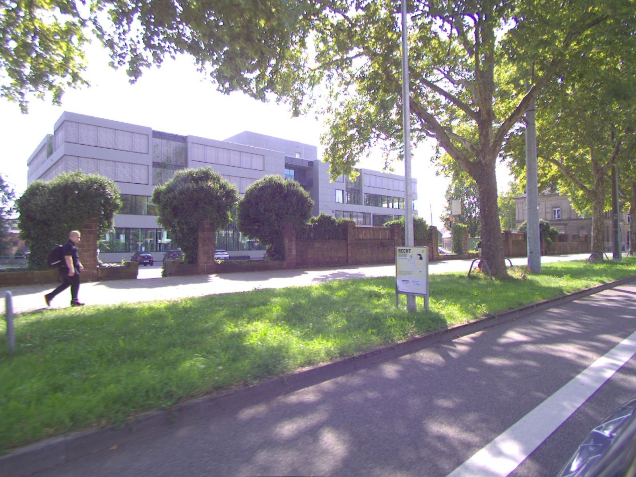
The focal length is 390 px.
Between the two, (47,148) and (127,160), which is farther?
(47,148)

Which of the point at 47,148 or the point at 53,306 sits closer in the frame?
the point at 53,306

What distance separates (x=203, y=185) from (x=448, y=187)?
53.7 metres

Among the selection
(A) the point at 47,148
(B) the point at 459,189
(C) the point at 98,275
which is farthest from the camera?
(B) the point at 459,189

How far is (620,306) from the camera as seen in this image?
945cm

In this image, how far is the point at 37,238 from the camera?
12.8 metres

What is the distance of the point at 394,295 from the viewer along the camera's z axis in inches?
366

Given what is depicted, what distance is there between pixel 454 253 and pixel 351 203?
4509cm

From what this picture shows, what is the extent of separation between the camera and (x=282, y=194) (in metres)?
21.3

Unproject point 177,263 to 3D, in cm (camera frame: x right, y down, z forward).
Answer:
(-564, 98, 1549)

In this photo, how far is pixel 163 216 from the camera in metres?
16.7

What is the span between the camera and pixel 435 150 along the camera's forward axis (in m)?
22.4

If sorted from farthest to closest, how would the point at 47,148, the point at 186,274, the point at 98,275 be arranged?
1. the point at 47,148
2. the point at 186,274
3. the point at 98,275

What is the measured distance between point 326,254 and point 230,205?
6.32 meters

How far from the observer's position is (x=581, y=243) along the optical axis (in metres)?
55.5

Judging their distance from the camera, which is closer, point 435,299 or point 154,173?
point 435,299

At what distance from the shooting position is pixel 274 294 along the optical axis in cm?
914

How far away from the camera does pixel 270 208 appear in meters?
19.0

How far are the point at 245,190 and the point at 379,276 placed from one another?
8.59m

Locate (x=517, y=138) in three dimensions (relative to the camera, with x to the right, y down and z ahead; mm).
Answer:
(13330, -6486, 27583)

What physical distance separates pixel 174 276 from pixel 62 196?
15.2 feet

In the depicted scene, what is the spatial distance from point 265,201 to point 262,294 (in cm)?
997

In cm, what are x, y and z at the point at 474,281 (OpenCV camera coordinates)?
(497, 131, 1304)
